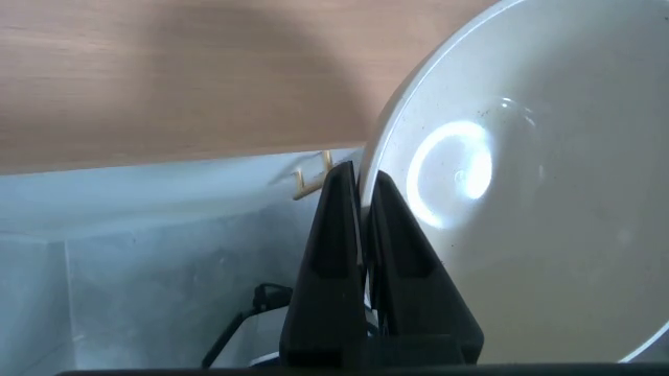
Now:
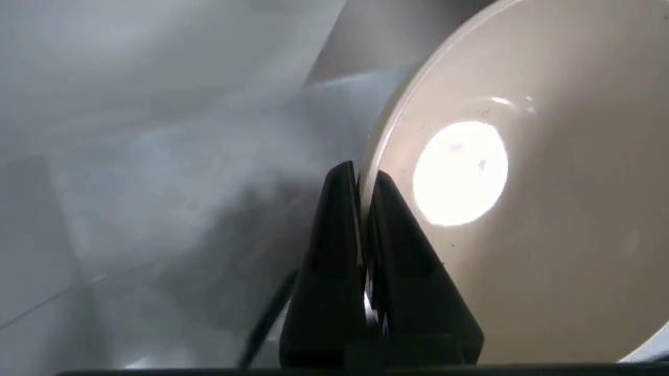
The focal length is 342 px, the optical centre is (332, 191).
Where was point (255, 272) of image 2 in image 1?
[208, 336]
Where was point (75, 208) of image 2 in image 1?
[76, 279]
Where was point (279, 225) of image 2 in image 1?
[232, 299]
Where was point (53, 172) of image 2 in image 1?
[66, 251]
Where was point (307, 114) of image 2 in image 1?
[261, 219]
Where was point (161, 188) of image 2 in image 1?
[146, 267]
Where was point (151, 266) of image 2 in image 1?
[126, 329]
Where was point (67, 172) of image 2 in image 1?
[75, 251]
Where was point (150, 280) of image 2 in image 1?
[123, 340]
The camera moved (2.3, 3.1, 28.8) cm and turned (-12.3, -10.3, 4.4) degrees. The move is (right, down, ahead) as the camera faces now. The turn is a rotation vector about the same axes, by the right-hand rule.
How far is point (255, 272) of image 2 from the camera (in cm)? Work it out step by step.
In image 1: (208, 336)
Lens distortion: small
With the camera's turn undone = (208, 336) rotated by (12.3, 10.3, -4.4) degrees = (287, 257)
Disparity in x = 287 - 255 = 32 px
Pixels from centre = 287 - 332 = -45 px
Depth = (focal length · move right - pixels from centre · move ahead) / disparity = (342 · 2.3 - (-45) · 28.8) / 32 = (786.6 - (-1296)) / 32 = 2082.6 / 32 = 65.1 cm
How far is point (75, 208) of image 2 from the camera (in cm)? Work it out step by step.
In image 1: (76, 279)
Lens distortion: small
With the camera's turn undone = (76, 279) rotated by (12.3, 10.3, -4.4) degrees = (172, 213)
Disparity in x = 172 - 75 = 97 px
Pixels from centre = 172 - 332 = -160 px
Depth = (focal length · move right - pixels from centre · move ahead) / disparity = (342 · 2.3 - (-160) · 28.8) / 97 = (786.6 - (-4608)) / 97 = 5394.6 / 97 = 55.6 cm
